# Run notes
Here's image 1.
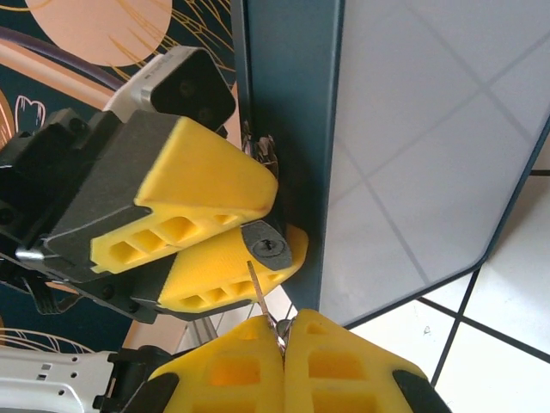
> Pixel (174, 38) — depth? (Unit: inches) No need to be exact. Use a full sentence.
The camera sees pixel (174, 38) at a depth of 26 in.
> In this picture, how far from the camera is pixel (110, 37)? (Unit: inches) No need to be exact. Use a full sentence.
Relative to the camera, pixel (110, 37) sits at a depth of 25 in.
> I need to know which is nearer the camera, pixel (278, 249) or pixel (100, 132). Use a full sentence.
Depth-wise, of pixel (278, 249) and pixel (100, 132), the nearer is pixel (278, 249).
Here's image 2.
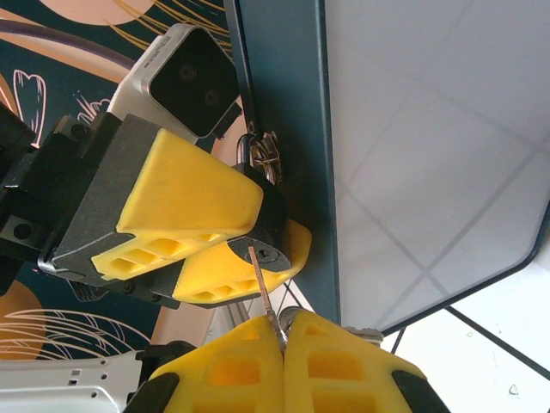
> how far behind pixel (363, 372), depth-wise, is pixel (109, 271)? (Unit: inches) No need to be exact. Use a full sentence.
With pixel (363, 372) set to zero depth, pixel (109, 271) sits at 2 in.
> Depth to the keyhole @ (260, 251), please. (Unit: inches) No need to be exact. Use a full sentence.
Judging by eye, the keyhole @ (260, 251) is 4 in from the camera.
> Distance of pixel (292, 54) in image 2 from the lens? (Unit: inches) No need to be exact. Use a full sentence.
Pixel (292, 54) in image 2 is at a depth of 4 in.
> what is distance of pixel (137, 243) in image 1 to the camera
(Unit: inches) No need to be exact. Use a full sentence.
The camera is separated from pixel (137, 243) in image 1 by 4 in.
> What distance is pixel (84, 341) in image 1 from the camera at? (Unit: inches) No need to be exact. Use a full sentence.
Relative to the camera, pixel (84, 341) in image 1 sits at a depth of 27 in.
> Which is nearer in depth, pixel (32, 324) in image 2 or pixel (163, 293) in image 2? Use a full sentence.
Of pixel (32, 324) in image 2 and pixel (163, 293) in image 2, the shallower in depth is pixel (163, 293) in image 2.
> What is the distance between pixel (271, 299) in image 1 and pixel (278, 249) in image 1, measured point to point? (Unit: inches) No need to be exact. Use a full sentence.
distance from pixel (271, 299) in image 1 to pixel (278, 249) in image 1 is roughly 13 in
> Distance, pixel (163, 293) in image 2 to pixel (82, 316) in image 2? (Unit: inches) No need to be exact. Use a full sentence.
Pixel (163, 293) in image 2 and pixel (82, 316) in image 2 are 25 in apart.
